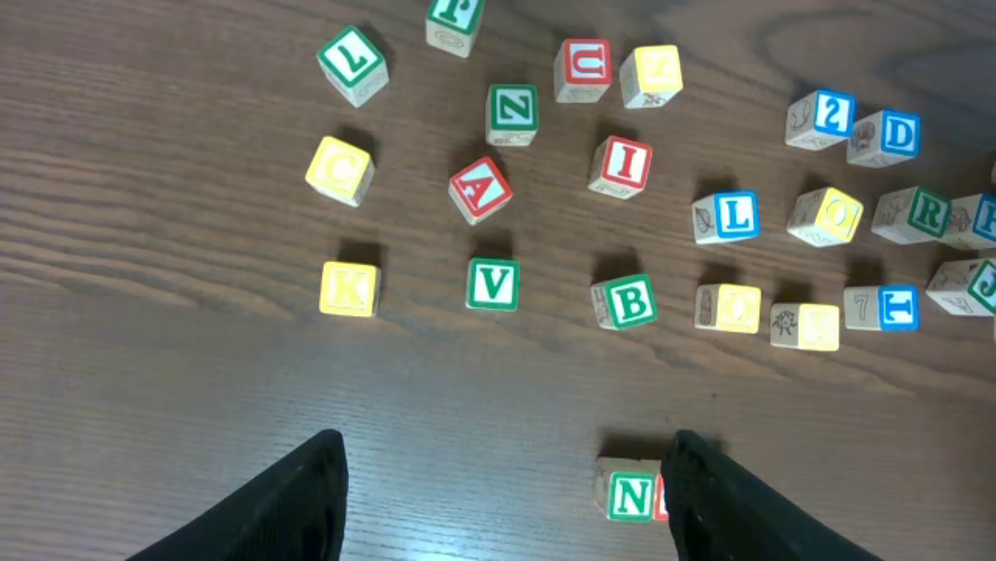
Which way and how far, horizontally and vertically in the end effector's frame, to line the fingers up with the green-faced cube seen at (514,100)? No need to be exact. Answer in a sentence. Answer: The alignment correction needed for the green-faced cube seen at (514,100) in the tool frame is 1 cm to the right and 3 cm up.
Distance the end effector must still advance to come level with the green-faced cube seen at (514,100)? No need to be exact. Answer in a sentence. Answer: The along-axis distance from the fingertips to the green-faced cube seen at (514,100) works out to 26 cm.
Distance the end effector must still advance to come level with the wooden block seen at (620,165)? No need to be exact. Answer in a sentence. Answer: The along-axis distance from the fingertips to the wooden block seen at (620,165) works out to 25 cm.
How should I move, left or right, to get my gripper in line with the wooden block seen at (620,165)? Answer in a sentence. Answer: In this image, the wooden block seen at (620,165) sits on the gripper's right.
